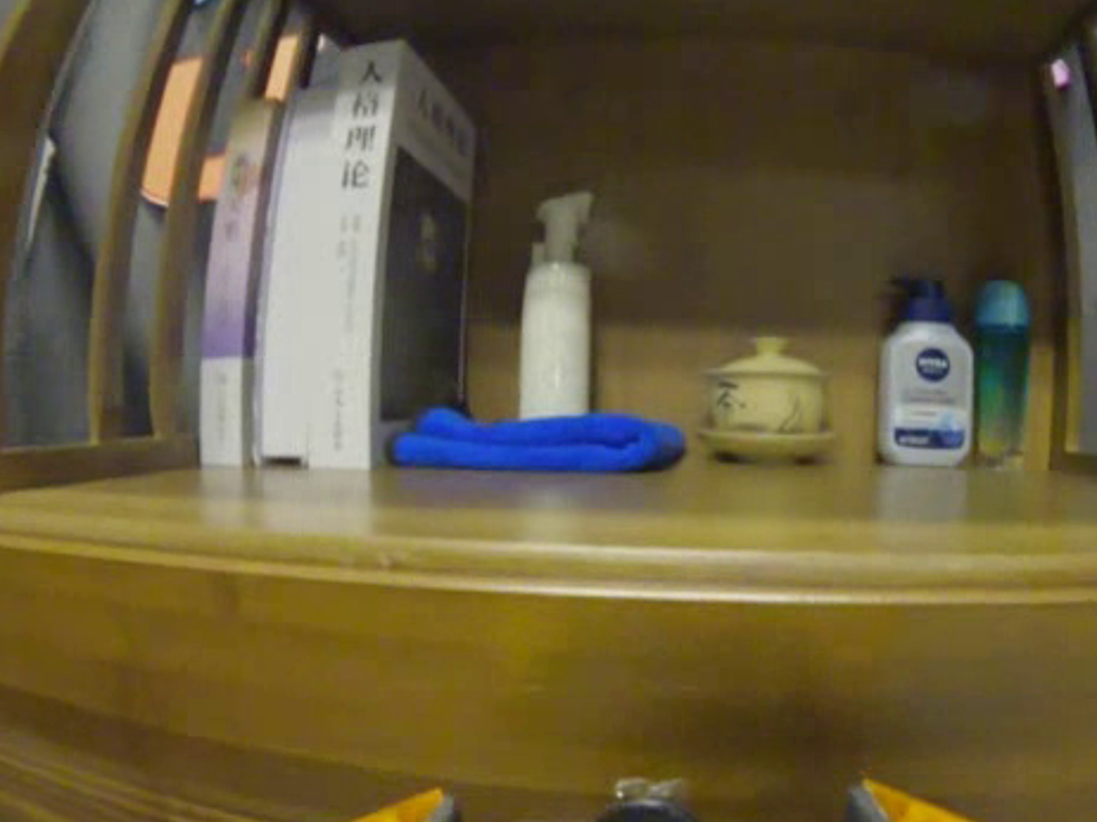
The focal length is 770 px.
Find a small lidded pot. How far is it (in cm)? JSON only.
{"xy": [765, 402], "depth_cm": 42.7}
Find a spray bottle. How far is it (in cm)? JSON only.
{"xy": [556, 312], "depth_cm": 46.1}
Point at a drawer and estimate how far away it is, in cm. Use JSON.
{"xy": [682, 713], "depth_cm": 16.0}
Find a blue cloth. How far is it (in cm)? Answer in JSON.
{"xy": [537, 445], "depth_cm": 37.1}
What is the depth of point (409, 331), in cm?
40.3
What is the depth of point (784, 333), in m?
0.502
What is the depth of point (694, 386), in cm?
51.0
